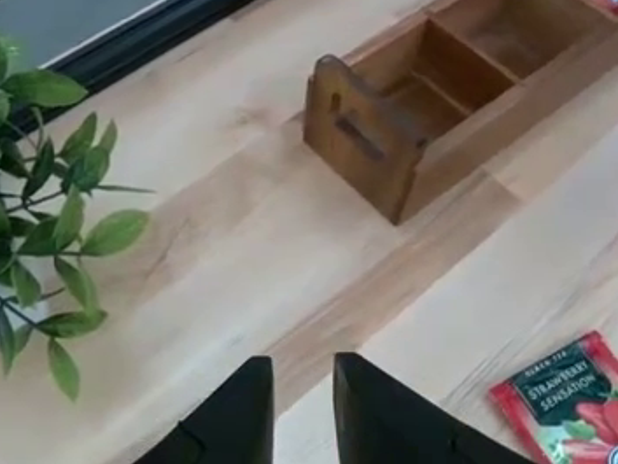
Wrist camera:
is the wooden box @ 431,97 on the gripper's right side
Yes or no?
Yes.
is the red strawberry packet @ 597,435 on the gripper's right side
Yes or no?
Yes.
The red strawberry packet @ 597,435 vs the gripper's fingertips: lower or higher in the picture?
Lower.
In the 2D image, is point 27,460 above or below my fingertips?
Below.
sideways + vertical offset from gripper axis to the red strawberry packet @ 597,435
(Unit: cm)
Right by 14.3 cm / down by 9.4 cm.
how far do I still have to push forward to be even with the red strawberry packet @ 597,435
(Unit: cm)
Roughly 11.7 cm.
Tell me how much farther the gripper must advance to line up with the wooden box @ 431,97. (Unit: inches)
Roughly 10.1 in.
